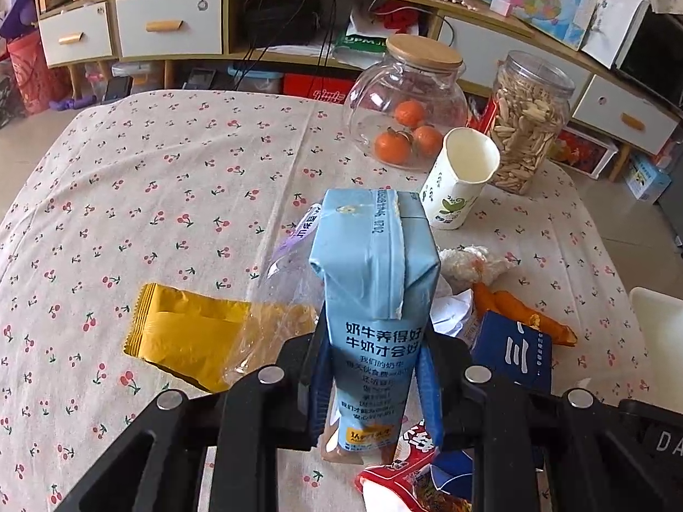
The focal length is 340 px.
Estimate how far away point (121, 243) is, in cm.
24.5
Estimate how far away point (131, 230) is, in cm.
25.5
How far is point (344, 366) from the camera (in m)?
0.097
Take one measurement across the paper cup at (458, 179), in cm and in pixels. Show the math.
Actual span: about 10.5 cm
Opposite edges: (437, 229), (480, 131)
Span in the image = sqrt((480 - 437)^2 + (229 - 131)^2) = 107 px
